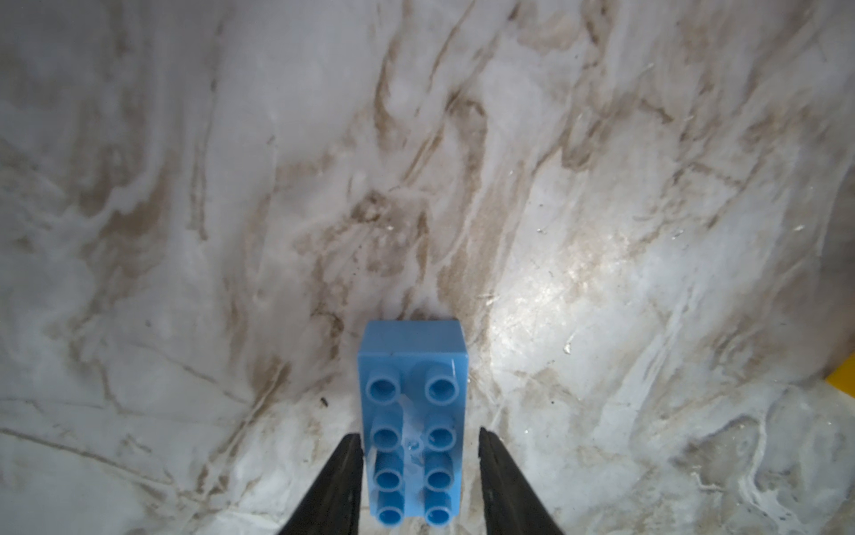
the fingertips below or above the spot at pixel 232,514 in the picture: above
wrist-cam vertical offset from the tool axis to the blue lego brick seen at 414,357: up: 3.2 centimetres
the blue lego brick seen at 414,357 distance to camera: 8.4 centimetres
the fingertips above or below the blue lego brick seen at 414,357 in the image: below
